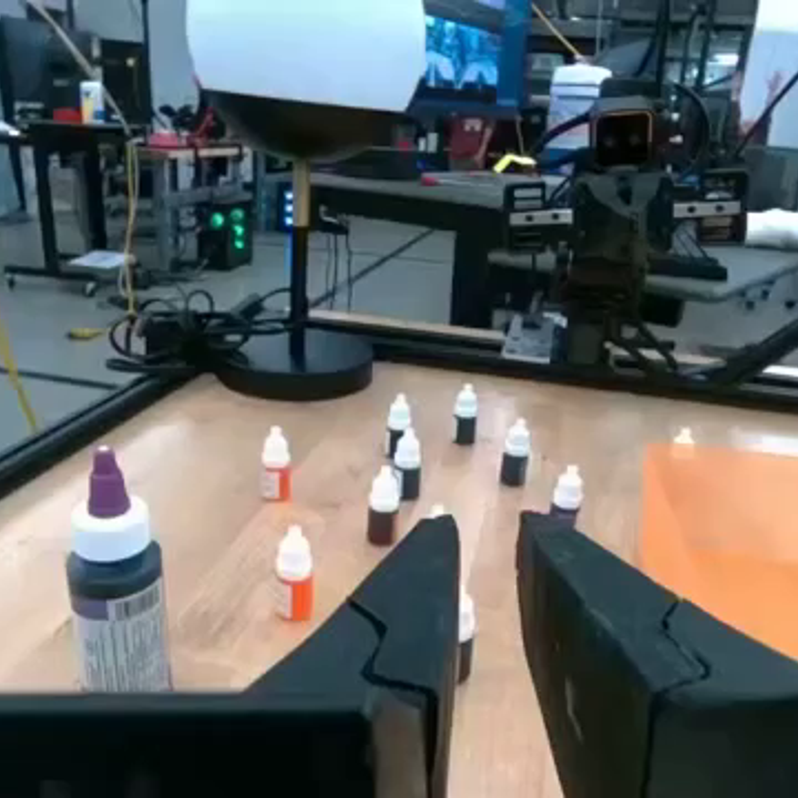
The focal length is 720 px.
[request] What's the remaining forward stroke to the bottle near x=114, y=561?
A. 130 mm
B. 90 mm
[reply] A.
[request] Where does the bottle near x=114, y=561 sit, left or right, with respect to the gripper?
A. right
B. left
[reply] B.
